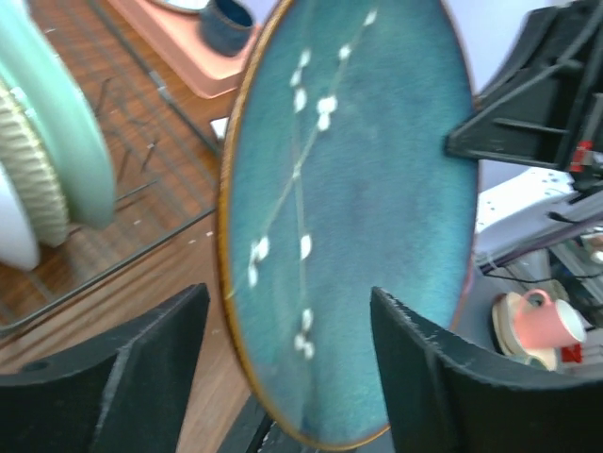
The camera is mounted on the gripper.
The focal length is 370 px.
In this picture, how far from the camera is the spot at pixel (578, 265)?
Answer: 1271 mm.
Camera distance of the spot at pixel (104, 208)?
Answer: 275 mm.
Of the spot at pixel (243, 267) and the spot at pixel (499, 17), which one is farther from the camera?
Answer: The spot at pixel (499, 17).
Camera-to-spot at pixel (301, 317) range?
Answer: 146 mm.
closer one? the spot at pixel (497, 295) / the spot at pixel (315, 209)
Answer: The spot at pixel (315, 209).
